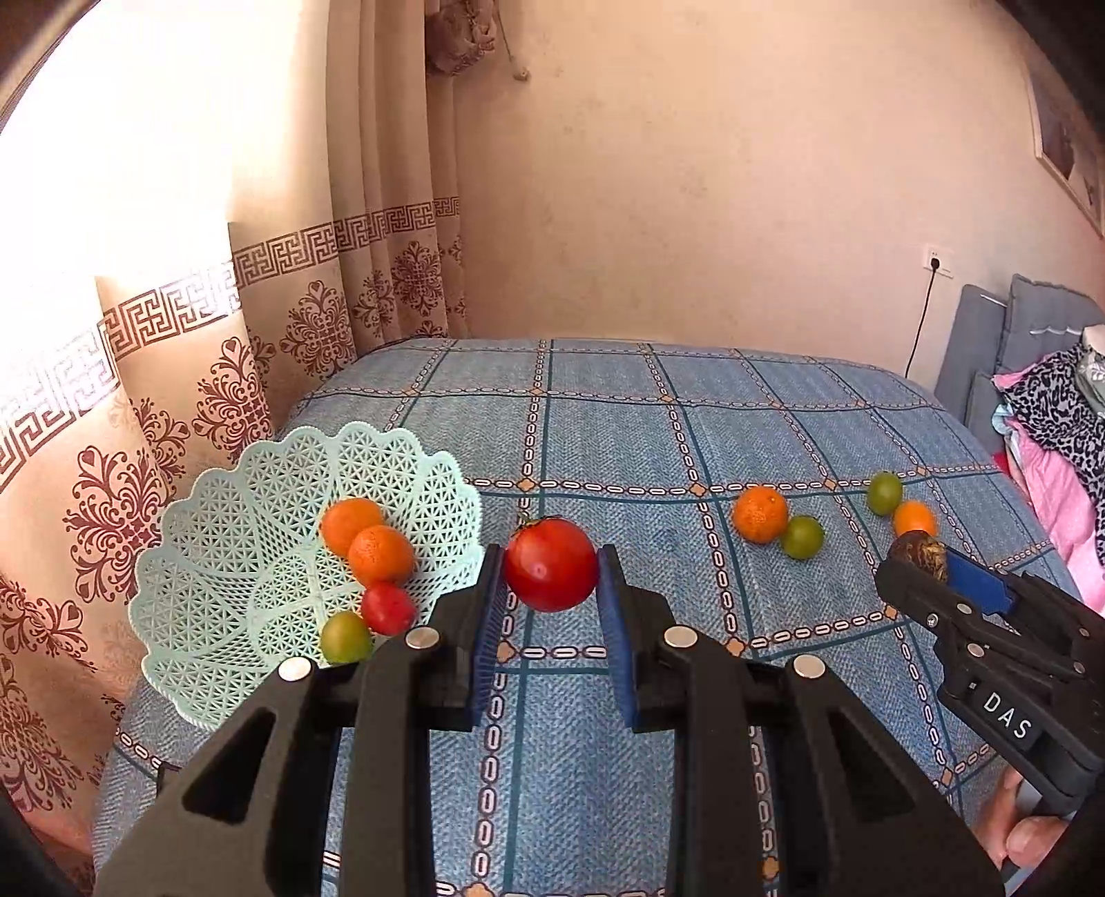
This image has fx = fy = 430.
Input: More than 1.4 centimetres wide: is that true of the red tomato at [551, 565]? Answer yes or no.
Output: Yes.
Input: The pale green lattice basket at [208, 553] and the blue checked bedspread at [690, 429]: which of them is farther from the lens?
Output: The blue checked bedspread is the more distant one.
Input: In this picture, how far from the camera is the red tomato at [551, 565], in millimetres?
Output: Roughly 111 millimetres.
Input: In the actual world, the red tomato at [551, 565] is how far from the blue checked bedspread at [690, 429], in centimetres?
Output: Looks like 28.7 centimetres.
